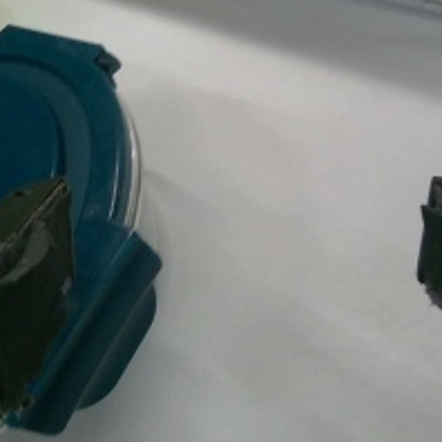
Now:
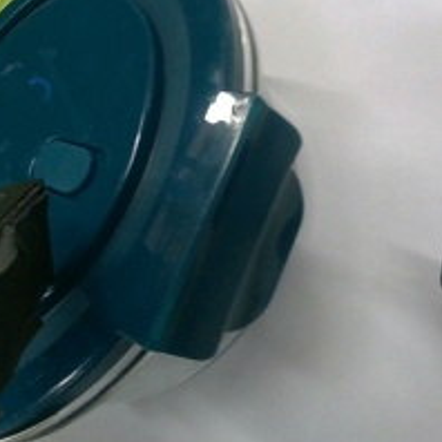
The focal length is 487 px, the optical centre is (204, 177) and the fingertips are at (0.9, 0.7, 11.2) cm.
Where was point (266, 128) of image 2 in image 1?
[135, 258]
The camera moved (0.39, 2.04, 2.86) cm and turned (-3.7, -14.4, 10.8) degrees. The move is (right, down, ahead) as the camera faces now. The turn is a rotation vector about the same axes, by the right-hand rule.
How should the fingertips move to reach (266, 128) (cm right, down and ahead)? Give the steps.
Same point in image 1: (135, 258)
Lens distortion: small
With the camera's turn undone = (135, 258) rotated by (3.7, 14.4, -10.8) degrees = (271, 226)
Shift in y = 226 − 128 = 98 px
Pixels from centre = 226 − 177 = 49 px
Depth = (focal length × move down − pixels from centre × move ahead) / shift = (487 × 2.04 − 49 × 2.86) / 98 = (993.48 − 140.14) / 98 = 853.34 / 98 = 8.7 cm
Right of the camera = (x − centre x) × depth / focal length = (266 − 204) × 8.7 / 487 = 1.1 cm
Down from the camera = (y − centre y) × depth / focal length = (128 − 177) × 8.7 / 487 = -0.9 cm
Offset = (right, down, depth) − fingertips = (1.1, -0.9, 8.7) − (0.9, 0.7, 11.2) = (0.2, -1.6, -2.5) cm
Between the fingers? no
